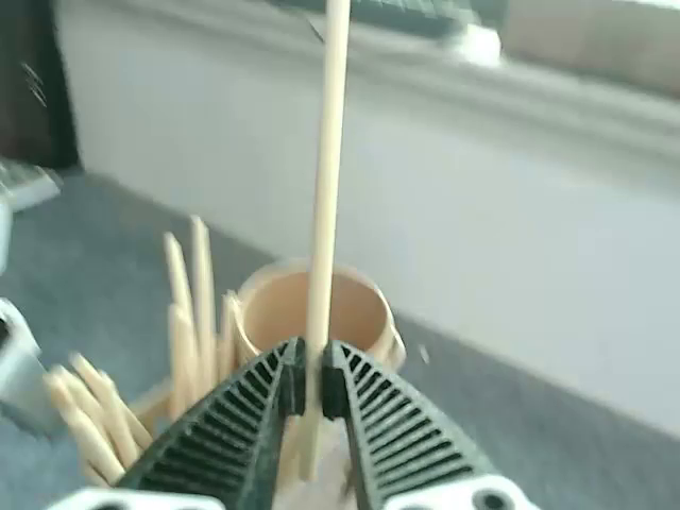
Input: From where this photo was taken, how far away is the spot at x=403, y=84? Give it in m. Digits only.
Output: 0.435
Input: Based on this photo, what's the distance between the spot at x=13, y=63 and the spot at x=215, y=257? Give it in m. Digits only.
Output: 0.363
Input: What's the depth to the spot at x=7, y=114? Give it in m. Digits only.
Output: 0.629
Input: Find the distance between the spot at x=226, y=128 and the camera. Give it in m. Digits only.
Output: 0.552
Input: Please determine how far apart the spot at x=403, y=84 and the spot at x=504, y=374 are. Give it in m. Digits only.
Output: 0.295
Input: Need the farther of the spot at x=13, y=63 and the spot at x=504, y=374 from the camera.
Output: spot at x=13, y=63
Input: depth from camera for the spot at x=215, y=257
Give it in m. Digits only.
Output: 0.581
